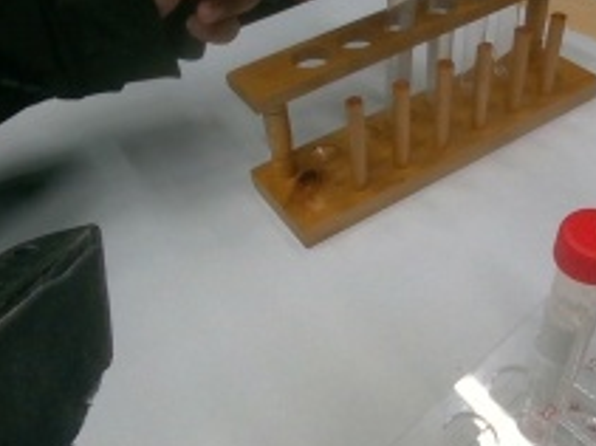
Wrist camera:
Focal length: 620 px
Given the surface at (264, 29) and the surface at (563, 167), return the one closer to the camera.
the surface at (563, 167)
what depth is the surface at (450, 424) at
19.3 cm
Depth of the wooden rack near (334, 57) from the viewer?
33.2 cm
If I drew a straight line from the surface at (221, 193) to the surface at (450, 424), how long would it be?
23.9 cm
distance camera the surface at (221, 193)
39.5 cm
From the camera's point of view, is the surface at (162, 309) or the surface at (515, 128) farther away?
the surface at (515, 128)
